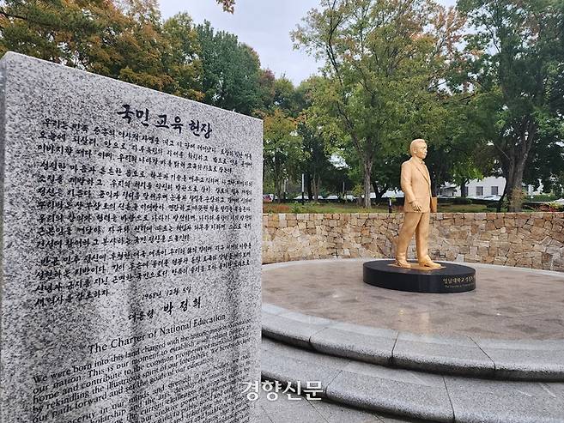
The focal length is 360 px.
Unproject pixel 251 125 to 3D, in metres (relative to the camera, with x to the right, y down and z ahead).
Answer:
(-0.21, -0.59, 2.50)

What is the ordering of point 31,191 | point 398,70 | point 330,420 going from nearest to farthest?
point 31,191 → point 330,420 → point 398,70

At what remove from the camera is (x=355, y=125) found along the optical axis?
1707cm

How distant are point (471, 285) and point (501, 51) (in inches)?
601

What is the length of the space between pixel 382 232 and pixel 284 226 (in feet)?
10.9

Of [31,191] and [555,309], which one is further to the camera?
[555,309]

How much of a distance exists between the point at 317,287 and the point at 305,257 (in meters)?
4.83

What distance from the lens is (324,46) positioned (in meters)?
18.0

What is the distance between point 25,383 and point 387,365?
9.83ft

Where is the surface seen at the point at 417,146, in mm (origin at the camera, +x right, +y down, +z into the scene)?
(2641, -1270, 7102)

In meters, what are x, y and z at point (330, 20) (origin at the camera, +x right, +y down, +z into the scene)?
(2.22, -8.83, 16.84)

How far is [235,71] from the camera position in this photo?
23.7m

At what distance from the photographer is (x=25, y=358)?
154 cm

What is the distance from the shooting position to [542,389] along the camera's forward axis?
10.4 ft

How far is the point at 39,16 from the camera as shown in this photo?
10.1m

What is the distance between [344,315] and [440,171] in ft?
76.3

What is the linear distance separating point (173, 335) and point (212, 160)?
3.41ft

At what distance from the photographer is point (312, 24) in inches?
698

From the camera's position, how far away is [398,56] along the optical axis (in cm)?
1735

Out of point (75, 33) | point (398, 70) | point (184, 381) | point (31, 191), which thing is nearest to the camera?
point (31, 191)

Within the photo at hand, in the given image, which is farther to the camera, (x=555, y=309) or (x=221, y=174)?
(x=555, y=309)

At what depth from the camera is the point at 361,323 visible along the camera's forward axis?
4620 millimetres

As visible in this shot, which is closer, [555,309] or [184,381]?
[184,381]
